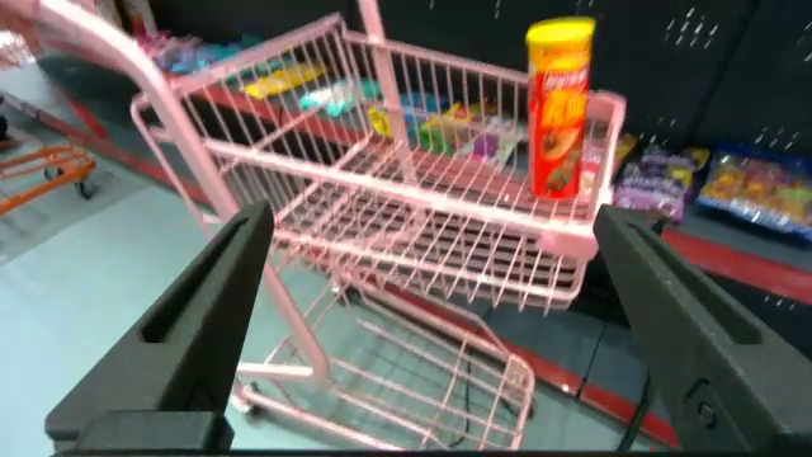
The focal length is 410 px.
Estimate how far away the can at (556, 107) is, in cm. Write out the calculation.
Real span ≈ 6.5 cm
Endpoints: (530, 105), (587, 110)
Span in pixels = √((587 − 530)² + (110 − 105)²) = 57 px
Depth = focal length × real span / span in pixels = 410 × 6.5 / 57 = 46.8 cm
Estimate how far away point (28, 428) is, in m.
1.04
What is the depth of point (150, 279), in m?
1.38
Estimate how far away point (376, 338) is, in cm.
109.4
